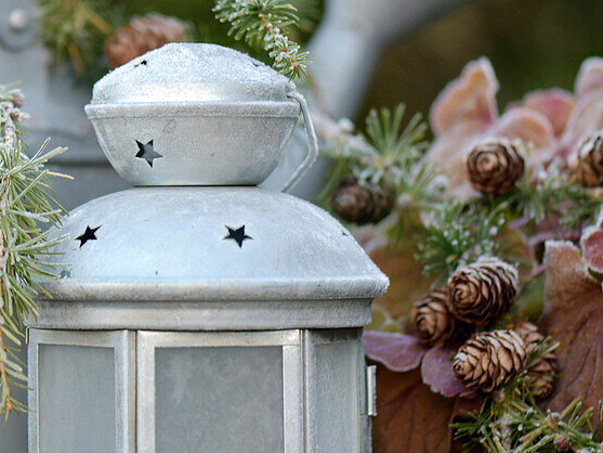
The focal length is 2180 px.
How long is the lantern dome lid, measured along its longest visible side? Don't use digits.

Ninety-eight millimetres.

